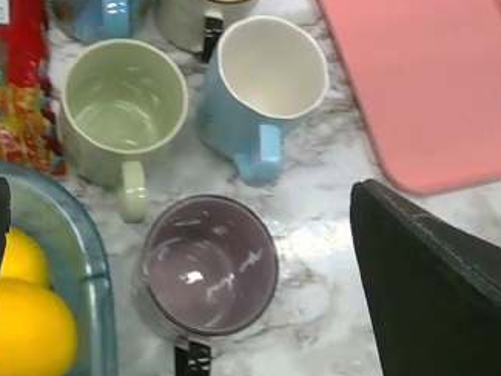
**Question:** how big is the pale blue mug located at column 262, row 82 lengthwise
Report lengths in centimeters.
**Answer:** About 11.5 centimeters

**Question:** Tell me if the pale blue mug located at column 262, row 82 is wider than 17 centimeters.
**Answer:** No

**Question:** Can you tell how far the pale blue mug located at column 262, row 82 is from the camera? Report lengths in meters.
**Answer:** About 0.453 meters

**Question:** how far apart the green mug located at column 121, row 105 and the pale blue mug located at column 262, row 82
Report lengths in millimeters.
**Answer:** About 124 millimeters

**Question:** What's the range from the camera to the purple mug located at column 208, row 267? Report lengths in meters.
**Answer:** About 0.464 meters

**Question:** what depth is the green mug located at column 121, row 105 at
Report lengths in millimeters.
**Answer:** About 502 millimeters

